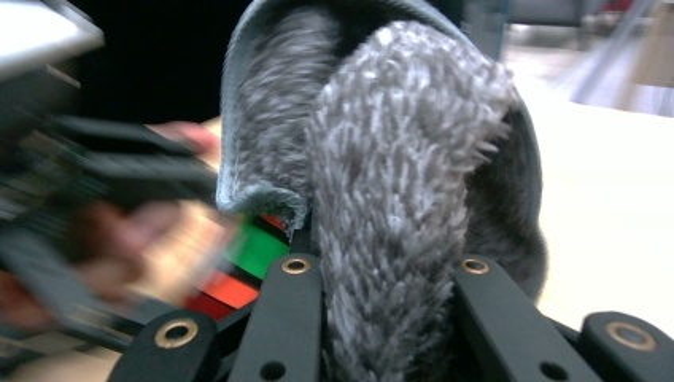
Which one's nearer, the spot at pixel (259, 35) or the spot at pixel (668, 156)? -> It looks like the spot at pixel (259, 35) is nearer.
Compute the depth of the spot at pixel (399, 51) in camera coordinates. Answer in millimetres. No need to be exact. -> Roughly 72 mm from the viewpoint.
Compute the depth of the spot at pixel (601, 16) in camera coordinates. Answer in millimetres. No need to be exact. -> Estimated at 2874 mm.
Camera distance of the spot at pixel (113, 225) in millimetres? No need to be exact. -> 155 mm or so.
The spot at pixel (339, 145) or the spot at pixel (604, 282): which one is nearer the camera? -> It looks like the spot at pixel (339, 145) is nearer.
